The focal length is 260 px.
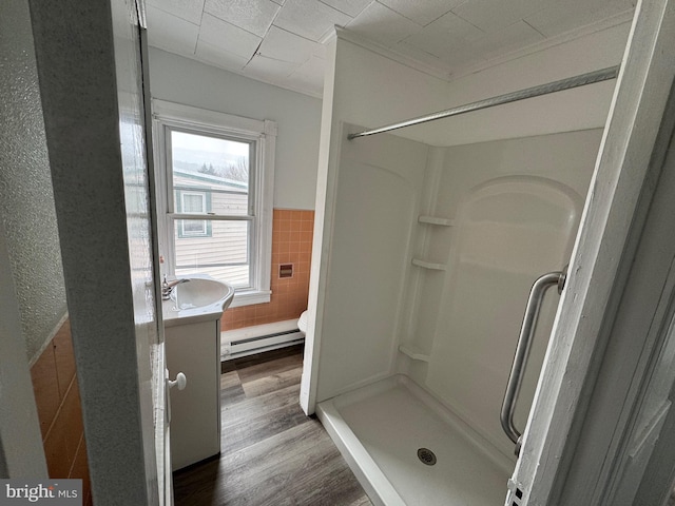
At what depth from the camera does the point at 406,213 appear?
5.57 ft

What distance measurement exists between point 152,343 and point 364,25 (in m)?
1.52

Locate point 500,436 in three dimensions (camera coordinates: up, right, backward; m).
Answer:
(-1.03, 0.91, -1.43)

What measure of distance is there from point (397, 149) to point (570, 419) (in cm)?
142

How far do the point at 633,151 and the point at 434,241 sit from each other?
141cm

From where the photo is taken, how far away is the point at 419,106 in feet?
5.21

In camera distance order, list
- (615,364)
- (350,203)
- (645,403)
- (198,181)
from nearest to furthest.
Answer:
(615,364) → (645,403) → (350,203) → (198,181)

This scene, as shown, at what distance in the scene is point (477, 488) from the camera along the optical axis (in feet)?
4.24

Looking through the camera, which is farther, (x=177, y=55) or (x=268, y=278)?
(x=268, y=278)

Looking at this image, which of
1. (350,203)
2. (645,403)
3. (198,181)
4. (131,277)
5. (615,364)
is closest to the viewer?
(131,277)

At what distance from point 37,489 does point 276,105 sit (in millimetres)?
2212

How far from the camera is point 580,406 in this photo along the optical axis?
41 cm

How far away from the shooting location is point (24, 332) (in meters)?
0.30

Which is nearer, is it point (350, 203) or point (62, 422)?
point (62, 422)

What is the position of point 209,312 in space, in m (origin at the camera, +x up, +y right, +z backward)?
(-0.27, -0.59, -1.17)

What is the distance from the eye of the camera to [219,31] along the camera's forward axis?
4.36ft

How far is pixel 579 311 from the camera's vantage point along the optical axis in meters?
0.39

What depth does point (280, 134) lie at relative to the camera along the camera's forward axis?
2.02 m

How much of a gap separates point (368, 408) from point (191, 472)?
1.05m

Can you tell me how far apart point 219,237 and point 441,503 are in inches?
84.2

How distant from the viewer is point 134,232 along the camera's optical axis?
263 mm

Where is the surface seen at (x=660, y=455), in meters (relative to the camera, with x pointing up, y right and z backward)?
(-0.55, 0.87, -0.69)

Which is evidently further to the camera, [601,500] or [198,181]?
[198,181]
